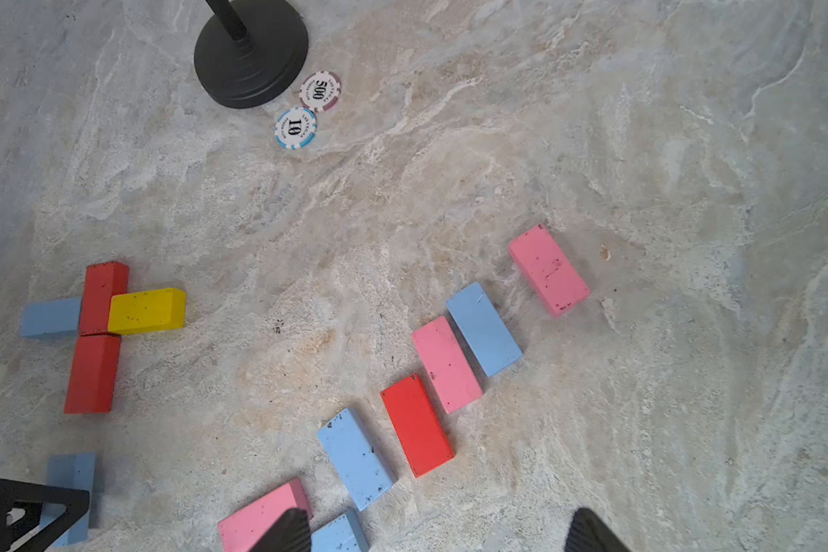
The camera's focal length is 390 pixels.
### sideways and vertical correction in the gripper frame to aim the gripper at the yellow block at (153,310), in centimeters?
left 23.9 centimeters / down 6.4 centimeters

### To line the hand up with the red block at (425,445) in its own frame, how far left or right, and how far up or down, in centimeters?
left 0.8 centimeters / down 11.3 centimeters

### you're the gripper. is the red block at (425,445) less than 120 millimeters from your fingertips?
no

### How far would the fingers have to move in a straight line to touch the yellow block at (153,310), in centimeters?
around 33.4 centimeters

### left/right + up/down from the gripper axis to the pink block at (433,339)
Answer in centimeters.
left 0.3 centimeters / down 6.0 centimeters

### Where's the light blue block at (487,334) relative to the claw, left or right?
right

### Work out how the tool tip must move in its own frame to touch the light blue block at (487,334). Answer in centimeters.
right 3.5 centimeters / down 5.4 centimeters / forward 17.3 centimeters

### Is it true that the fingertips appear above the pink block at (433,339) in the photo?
no

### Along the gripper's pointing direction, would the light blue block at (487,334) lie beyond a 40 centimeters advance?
no

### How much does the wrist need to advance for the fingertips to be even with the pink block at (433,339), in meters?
around 0.177 meters

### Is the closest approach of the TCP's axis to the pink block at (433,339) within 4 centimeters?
no

